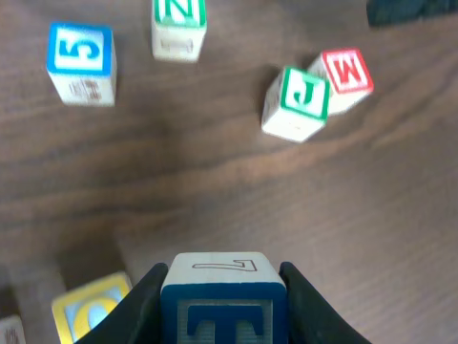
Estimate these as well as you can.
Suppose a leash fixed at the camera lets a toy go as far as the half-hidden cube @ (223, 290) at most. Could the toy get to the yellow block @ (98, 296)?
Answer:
no
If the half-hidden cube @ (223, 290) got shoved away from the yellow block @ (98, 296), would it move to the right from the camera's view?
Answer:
yes
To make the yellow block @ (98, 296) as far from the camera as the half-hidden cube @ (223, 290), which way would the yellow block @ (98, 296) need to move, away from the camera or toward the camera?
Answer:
toward the camera
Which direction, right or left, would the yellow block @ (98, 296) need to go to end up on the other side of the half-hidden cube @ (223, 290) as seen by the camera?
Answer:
right
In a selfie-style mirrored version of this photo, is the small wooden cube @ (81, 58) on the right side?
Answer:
yes
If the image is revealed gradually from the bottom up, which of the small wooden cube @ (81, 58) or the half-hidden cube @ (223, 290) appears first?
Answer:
the half-hidden cube
